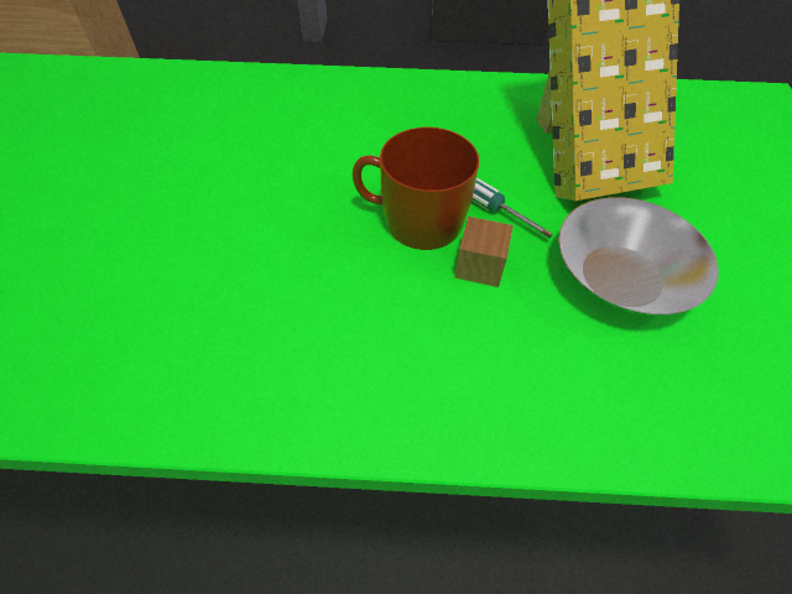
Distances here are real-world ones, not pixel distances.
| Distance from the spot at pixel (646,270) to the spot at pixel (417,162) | 269 mm |
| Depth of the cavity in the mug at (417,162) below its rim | 82 mm |
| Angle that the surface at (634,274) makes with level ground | 0° |
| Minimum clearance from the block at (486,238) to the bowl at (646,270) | 46 mm |
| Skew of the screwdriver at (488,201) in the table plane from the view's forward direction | 47° |
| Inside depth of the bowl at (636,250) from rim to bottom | 39 mm |
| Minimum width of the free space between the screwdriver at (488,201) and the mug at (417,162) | 13 mm |
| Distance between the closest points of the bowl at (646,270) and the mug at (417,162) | 94 mm |
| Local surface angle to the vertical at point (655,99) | 36° |
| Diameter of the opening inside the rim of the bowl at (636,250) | 148 mm |
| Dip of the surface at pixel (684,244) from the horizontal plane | 51° |
